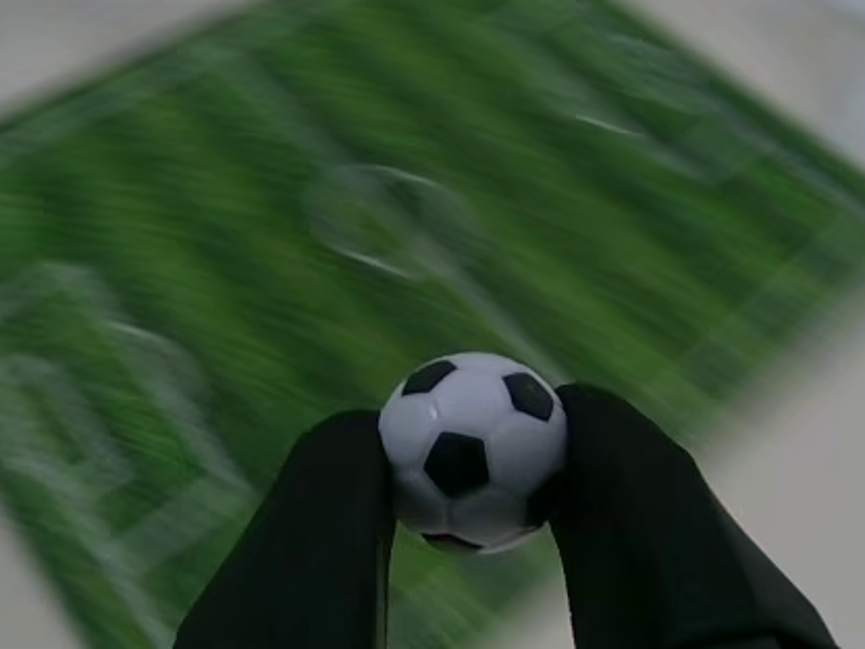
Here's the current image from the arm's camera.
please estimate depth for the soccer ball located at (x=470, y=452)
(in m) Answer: 0.086 m
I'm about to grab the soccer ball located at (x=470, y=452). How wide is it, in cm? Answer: 1.9 cm
